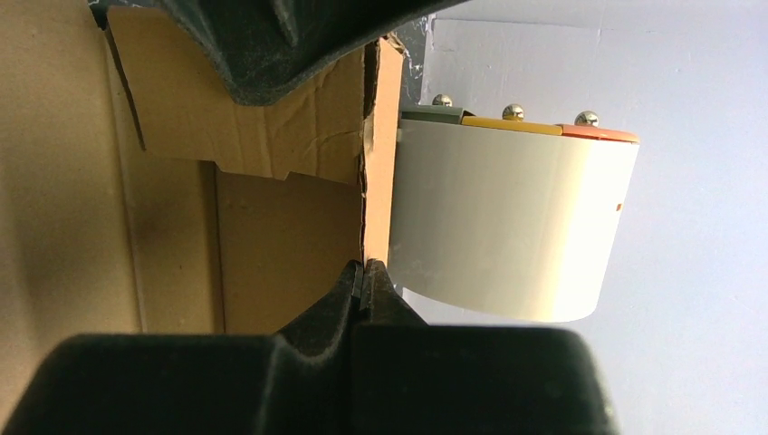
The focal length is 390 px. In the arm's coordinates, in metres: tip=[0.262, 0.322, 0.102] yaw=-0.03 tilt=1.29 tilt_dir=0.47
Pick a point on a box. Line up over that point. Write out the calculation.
Box: at (158, 244)
Where the gripper would land: (180, 238)
Offset right in the picture ~ -0.010 m
Offset up in the picture ~ 0.003 m
Picture right, in the arm's axes = (cos(yaw), sin(yaw)) = (cos(-0.03), sin(-0.03)) = (1.000, -0.030)
Picture up, in the arm's axes = (-sin(yaw), cos(yaw)) = (0.030, 1.000)
Move = offset right * picture right + offset up * picture up = -0.010 * (1.000, -0.030) + 0.003 * (0.030, 1.000) = (-0.010, 0.003) m
New position = tip + move = (0.262, 0.322) + (-0.010, 0.003) = (0.252, 0.325) m
Distance to move = sqrt((-0.010)**2 + 0.003**2) = 0.010 m
Already lined up (within 0.02 m)? 0.010 < 0.02, so yes
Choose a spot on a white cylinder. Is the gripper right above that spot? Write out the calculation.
White cylinder: at (507, 199)
Where the gripper would land: (180, 238)
Offset right in the picture ~ 0.204 m
Offset up in the picture ~ -0.035 m (as if seen from straight overhead; perspective puts the point's pixel above the landing spot)
Picture right, in the arm's axes = (cos(yaw), sin(yaw)) = (cos(-0.03), sin(-0.03)) = (1.000, -0.030)
Picture up, in the arm's axes = (-sin(yaw), cos(yaw)) = (0.030, 1.000)
Move = offset right * picture right + offset up * picture up = 0.204 * (1.000, -0.030) + (-0.035) * (0.030, 1.000) = (0.203, -0.041) m
New position = tip + move = (0.262, 0.322) + (0.203, -0.041) = (0.465, 0.281) m
Distance to move = sqrt(0.203**2 + (-0.041)**2) = 0.207 m
Lined up (within 0.02 m)? 0.207 >= 0.02, so no
